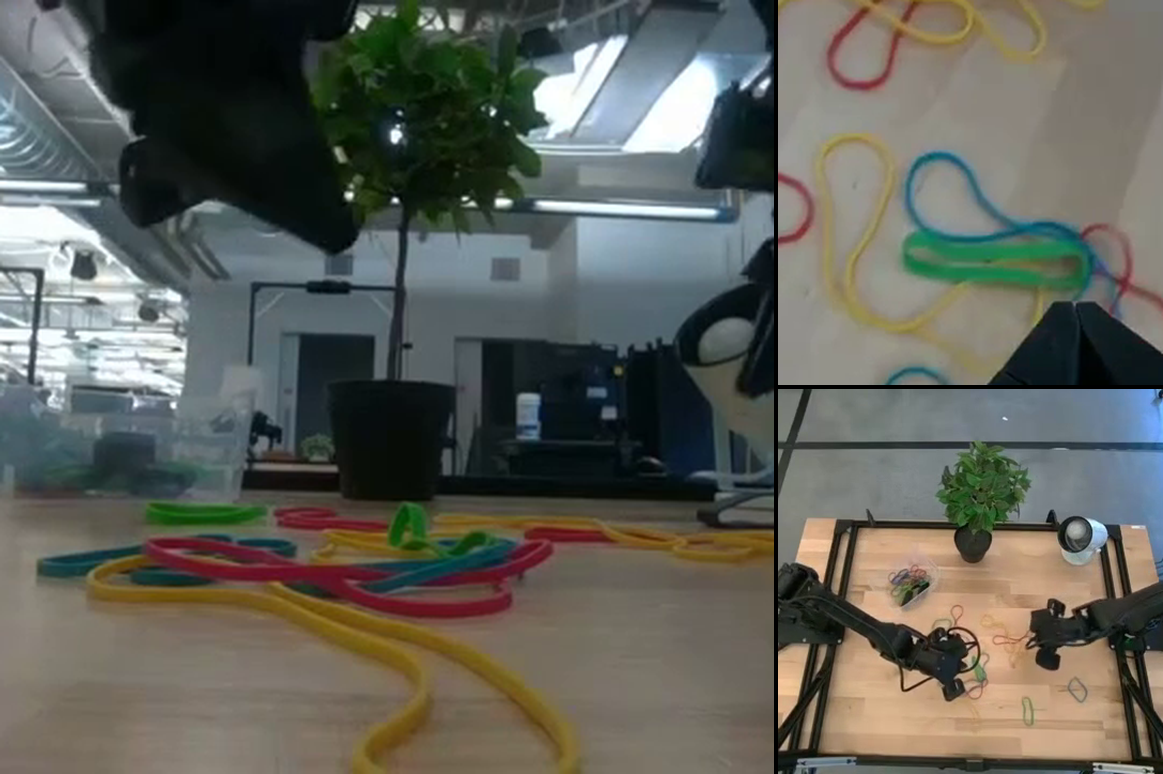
How far from the camera would you say point column 811, row 361 is? Use cm. -> It's 19.3cm away.
Okay, point column 977, row 352 versus point column 1068, row 30: which one's closer to the camera? -> Point column 977, row 352 is closer.
Say the depth of point column 1073, row 308. Use cm. -> 10.1cm or so.
Depth to point column 1082, row 351, please. Use cm. -> 8.2cm from the camera.
